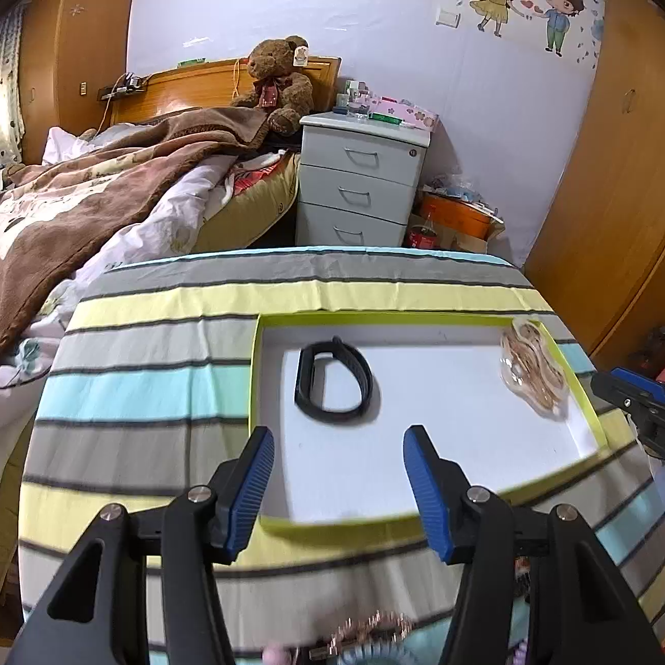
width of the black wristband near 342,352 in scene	5.2 centimeters.
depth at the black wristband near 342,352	23.5 centimeters.
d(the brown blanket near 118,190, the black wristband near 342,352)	80.0 centimeters.
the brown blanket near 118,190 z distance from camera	59.4 centimeters.
